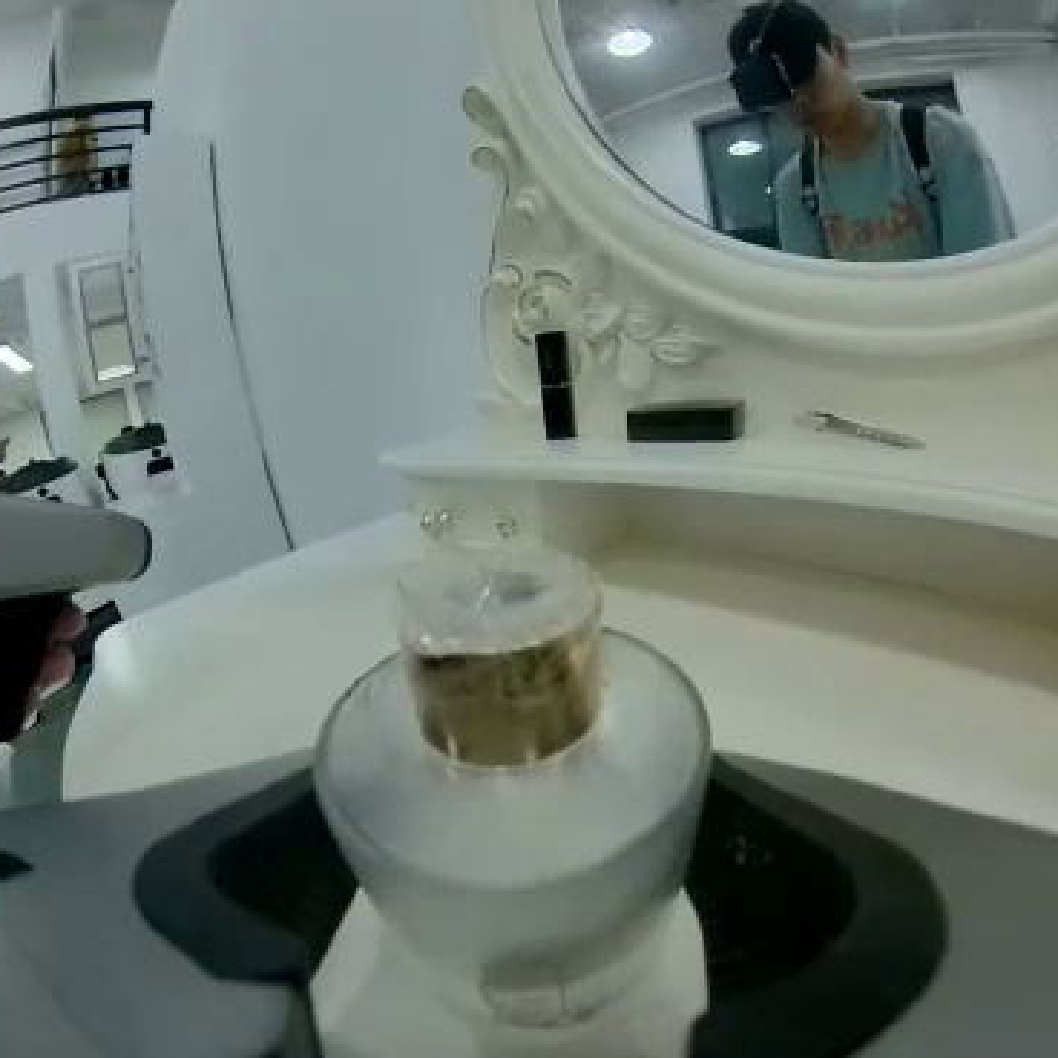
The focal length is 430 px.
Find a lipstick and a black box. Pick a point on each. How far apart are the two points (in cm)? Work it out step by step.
Lipstick: at (556, 386), depth ≈ 28.6 cm
Black box: at (682, 421), depth ≈ 23.2 cm
Offset across the image ≈ 7.6 cm
Depth offset = 28.6 - 23.2 = 5.4 cm
Total distance = √(offset across the image² + depth offset²) = √(7.6² + 5.4²) = 9.3 cm
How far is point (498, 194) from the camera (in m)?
0.33
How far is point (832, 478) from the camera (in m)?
0.15
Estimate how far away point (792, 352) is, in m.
0.23
